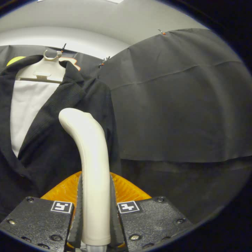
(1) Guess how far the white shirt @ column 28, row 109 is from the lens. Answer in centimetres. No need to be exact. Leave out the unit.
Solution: 16
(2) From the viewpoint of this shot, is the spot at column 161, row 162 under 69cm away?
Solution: yep
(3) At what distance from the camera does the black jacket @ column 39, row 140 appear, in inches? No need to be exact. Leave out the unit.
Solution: 6
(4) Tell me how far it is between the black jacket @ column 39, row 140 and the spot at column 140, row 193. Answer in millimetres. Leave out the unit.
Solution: 186
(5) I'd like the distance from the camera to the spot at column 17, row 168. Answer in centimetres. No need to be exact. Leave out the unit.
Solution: 11
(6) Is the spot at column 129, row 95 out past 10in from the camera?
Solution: yep
